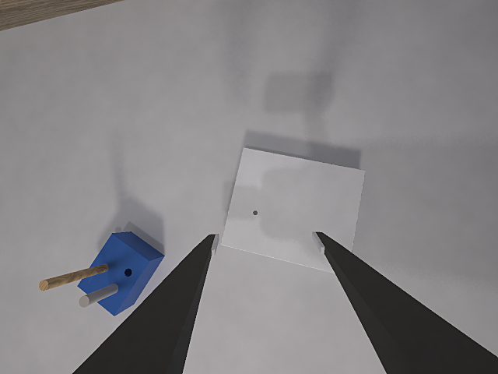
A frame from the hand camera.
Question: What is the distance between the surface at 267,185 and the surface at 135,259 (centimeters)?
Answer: 14.7

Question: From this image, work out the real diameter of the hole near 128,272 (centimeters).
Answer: 0.8

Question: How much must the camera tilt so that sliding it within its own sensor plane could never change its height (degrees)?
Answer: 10

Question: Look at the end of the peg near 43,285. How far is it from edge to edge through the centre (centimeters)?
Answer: 0.7

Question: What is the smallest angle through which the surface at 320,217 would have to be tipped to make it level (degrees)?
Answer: 0

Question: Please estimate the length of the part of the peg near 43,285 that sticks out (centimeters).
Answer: 5.9

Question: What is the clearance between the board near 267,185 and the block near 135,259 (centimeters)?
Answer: 6.7

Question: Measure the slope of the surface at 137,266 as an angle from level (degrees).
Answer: 0

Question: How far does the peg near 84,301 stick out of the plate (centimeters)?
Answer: 3.5

